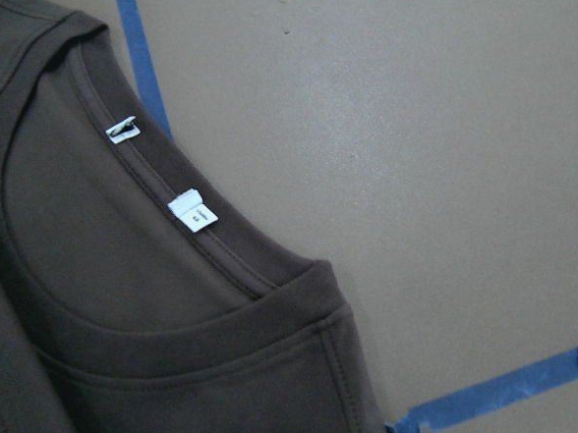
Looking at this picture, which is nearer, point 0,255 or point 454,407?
point 454,407

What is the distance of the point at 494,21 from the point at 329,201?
5.18 inches

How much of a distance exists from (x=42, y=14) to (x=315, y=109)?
159mm

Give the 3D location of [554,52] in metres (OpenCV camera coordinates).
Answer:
(0.130, -0.080, 0.222)

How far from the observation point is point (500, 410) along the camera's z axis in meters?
0.161

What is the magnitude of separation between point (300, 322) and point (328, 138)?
0.085m

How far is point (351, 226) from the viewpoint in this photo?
192mm

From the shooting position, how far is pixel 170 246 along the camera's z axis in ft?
0.626

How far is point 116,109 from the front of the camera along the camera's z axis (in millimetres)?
219

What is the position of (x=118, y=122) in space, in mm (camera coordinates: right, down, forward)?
(-81, -45, 216)

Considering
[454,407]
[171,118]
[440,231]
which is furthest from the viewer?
[171,118]

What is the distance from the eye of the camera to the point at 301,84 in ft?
0.725

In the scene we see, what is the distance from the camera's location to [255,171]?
0.204 metres

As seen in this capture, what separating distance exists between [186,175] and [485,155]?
0.133 metres

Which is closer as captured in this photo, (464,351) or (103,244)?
(464,351)

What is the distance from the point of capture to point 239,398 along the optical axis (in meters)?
0.167

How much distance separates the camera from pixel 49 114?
0.220m

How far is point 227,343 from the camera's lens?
0.174 meters

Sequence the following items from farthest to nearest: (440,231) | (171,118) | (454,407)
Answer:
(171,118), (440,231), (454,407)

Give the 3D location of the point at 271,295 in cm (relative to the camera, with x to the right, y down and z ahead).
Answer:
(-0.7, 3.1, 18.0)

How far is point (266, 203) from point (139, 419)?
97 mm

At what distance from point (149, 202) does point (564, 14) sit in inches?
8.87

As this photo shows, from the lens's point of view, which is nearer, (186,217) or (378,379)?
(378,379)
